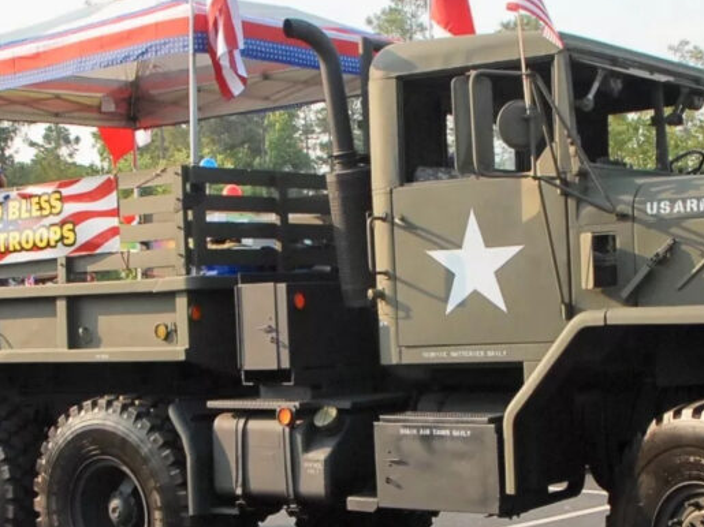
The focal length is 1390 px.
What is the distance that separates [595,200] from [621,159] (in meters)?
0.56

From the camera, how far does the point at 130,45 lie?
9965 millimetres

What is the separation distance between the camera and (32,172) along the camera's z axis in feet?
195

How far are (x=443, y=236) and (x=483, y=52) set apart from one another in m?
0.88

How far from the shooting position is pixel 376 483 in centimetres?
665

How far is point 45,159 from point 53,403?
41679 millimetres

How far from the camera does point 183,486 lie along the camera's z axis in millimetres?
7292

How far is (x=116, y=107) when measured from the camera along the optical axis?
12124mm

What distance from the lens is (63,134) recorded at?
2408 inches

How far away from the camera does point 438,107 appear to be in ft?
21.8

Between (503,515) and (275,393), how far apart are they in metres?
1.48

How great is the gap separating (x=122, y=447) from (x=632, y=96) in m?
3.25

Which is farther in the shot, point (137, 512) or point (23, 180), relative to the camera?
point (23, 180)

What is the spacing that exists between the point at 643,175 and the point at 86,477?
11.5 feet

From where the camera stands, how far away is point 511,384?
21.8 ft

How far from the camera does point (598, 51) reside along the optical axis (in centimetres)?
638

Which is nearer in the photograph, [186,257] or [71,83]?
[186,257]

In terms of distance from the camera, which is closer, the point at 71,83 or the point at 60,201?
the point at 60,201

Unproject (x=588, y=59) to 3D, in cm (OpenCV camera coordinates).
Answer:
(108, -94, 631)

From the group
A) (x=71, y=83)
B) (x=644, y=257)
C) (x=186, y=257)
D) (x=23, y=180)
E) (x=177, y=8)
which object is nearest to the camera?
(x=644, y=257)

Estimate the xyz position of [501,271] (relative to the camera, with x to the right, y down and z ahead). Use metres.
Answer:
(0.68, 0.03, 6.31)

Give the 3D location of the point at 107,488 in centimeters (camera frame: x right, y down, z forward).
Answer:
(-135, 124, 786)

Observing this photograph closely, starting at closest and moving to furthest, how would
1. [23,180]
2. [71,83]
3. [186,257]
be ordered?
1. [186,257]
2. [71,83]
3. [23,180]
